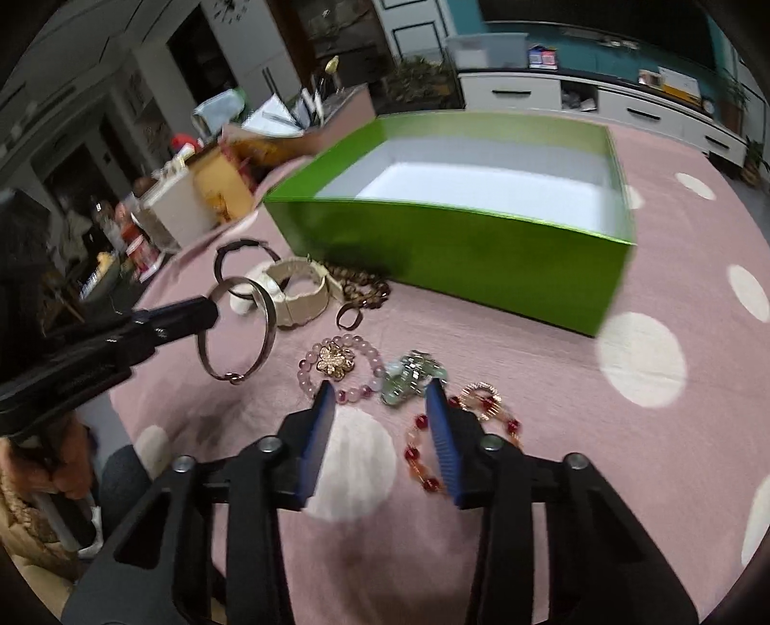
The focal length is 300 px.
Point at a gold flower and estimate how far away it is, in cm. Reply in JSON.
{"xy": [337, 363], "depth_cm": 17.9}
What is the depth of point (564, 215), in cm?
21.9
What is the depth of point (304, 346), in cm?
21.3
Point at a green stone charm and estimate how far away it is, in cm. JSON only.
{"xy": [409, 373], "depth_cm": 16.6}
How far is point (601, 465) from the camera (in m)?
0.104
